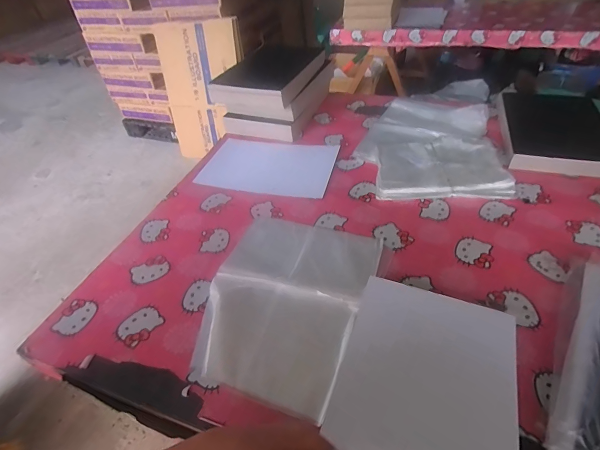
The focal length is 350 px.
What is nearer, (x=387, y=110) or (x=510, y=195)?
(x=510, y=195)

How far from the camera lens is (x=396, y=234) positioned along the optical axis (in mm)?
806

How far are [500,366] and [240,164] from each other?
2.666 feet

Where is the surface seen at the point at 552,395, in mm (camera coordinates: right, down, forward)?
(368, 248, 507)

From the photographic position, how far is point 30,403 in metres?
1.47

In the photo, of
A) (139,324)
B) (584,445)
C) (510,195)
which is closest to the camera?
(584,445)

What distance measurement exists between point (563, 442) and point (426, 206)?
533 millimetres

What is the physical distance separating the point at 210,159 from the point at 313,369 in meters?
0.76

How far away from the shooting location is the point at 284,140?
3.799 feet

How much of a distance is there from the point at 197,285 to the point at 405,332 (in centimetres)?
42.9

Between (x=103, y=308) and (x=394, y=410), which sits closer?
(x=394, y=410)

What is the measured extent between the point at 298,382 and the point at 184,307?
0.28 m

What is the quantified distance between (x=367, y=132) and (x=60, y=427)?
1.68m

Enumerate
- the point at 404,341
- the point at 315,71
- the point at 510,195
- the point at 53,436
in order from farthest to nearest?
the point at 53,436, the point at 315,71, the point at 510,195, the point at 404,341

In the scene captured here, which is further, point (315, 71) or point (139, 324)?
point (315, 71)

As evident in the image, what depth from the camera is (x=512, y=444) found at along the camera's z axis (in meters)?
0.47

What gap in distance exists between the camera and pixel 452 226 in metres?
0.82

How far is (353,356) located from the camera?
58.7 centimetres

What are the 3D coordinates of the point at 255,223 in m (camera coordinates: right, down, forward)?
(-0.111, -0.005, 0.866)

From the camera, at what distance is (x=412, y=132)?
111.3 centimetres

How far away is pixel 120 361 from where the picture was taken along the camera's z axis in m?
0.63

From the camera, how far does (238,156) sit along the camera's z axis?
3.543 feet

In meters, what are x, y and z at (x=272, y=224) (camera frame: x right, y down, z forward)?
(-0.068, -0.001, 0.854)
